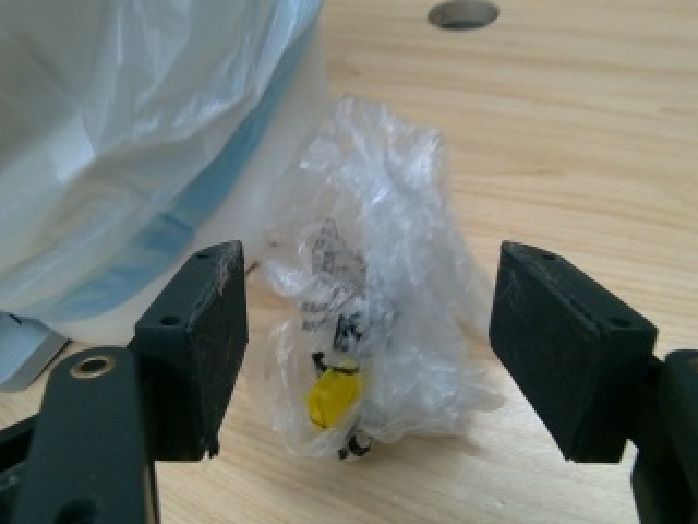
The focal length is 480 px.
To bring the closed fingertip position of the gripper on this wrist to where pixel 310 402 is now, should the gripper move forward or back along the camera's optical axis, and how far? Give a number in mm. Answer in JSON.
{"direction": "forward", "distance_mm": 28}

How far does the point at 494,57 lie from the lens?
30.1cm

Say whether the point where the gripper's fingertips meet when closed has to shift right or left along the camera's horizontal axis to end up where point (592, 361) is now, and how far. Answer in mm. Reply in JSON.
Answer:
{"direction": "right", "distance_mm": 33}

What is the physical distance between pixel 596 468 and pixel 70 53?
185mm

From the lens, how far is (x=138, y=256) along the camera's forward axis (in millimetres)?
155

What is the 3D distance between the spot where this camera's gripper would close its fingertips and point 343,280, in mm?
38

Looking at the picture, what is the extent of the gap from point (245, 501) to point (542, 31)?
321mm

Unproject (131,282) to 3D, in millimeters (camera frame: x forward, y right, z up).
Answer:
(164, -77, -7)

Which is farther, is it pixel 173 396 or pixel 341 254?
pixel 341 254

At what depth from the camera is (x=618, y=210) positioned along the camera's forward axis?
0.704 feet

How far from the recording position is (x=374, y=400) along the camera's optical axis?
0.140 m

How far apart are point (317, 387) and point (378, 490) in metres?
0.044

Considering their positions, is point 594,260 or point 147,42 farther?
point 594,260

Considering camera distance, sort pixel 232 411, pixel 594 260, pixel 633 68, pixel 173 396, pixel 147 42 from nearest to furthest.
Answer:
pixel 173 396 → pixel 147 42 → pixel 232 411 → pixel 594 260 → pixel 633 68

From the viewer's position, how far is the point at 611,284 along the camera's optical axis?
19.2cm

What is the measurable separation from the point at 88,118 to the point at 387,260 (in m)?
0.088

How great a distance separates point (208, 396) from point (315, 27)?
5.23 inches

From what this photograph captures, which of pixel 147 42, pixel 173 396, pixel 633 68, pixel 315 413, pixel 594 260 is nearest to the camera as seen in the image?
pixel 173 396

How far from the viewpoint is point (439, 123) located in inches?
10.52

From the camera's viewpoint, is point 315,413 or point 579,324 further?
point 315,413

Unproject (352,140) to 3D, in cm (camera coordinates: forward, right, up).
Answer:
(16.4, 0.1, 4.2)

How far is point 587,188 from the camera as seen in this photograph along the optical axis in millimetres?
225

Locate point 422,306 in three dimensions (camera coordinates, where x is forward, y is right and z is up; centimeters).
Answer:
(14.8, 2.2, -1.4)

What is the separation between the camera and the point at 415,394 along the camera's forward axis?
14.2cm

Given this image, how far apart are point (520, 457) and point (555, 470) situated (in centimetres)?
1.1

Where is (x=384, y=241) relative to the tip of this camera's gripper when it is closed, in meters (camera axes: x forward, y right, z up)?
(0.033, 0.006, 0.013)

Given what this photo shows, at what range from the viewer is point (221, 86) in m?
0.128
